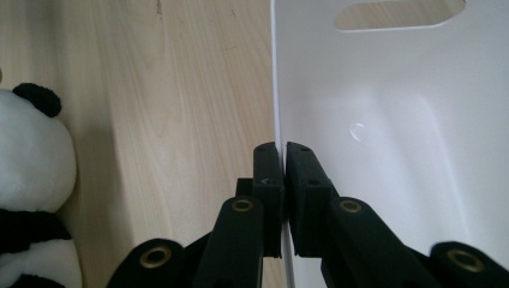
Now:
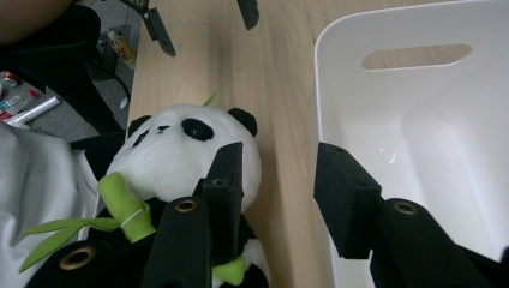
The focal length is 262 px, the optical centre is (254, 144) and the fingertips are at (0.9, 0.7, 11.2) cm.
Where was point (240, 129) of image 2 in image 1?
[18, 109]
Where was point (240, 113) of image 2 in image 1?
[28, 90]
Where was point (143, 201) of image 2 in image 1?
out of view
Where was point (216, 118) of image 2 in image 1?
out of view
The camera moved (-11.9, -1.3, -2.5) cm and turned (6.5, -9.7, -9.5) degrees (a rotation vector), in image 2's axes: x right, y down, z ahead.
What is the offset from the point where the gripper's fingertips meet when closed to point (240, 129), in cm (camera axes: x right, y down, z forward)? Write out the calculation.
Same point in image 1: (18, 109)
Lens distortion: small
With the camera's turn undone = (18, 109) rotated by (-6.5, 9.7, 9.5) degrees = (96, 111)
Disparity in x = 96 - 240 = -144 px
Pixels from centre = 96 - 254 = -158 px
Depth = (focal length × move right - pixels from centre × move ahead) / disparity = (262 × (-11.9) - (-158) × (-2.5)) / (-144) = (-3117.8 - 395) / (-144) = -3512.8 / (-144) = 24.4 cm
Right of the camera = (x - centre x) × depth / focal length = (240 - 254) × 24.4 / 262 = -1.3 cm
Down from the camera = (y - centre y) × depth / focal length = (129 - 144) × 24.4 / 262 = -1.4 cm
From the fingertips = (right, down, depth) - fingertips = (-1.3, -1.4, 24.4) - (0.9, 0.7, 11.2) = (-2.2, -2.1, 13.2) cm
If I closed now, would that point be between the fingertips? no
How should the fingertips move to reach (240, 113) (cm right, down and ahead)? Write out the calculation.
Same point in image 1: (28, 90)
Lens distortion: small
With the camera's turn undone = (28, 90) rotated by (-6.5, 9.7, 9.5) degrees = (107, 96)
Disparity in x = 107 - 240 = -133 px
Pixels from centre = 107 - 254 = -147 px
Depth = (focal length × move right - pixels from centre × move ahead) / disparity = (262 × (-11.9) - (-147) × (-2.5)) / (-133) = (-3117.8 - 367.5) / (-133) = -3485.3 / (-133) = 26.2 cm
Right of the camera = (x - centre x) × depth / focal length = (240 - 254) × 26.2 / 262 = -1.4 cm
Down from the camera = (y - centre y) × depth / focal length = (113 - 144) × 26.2 / 262 = -3.1 cm
From the fingertips = (right, down, depth) - fingertips = (-1.4, -3.1, 26.2) - (0.9, 0.7, 11.2) = (-2.3, -3.8, 15.0) cm
If I closed now, would that point be between the fingertips? no
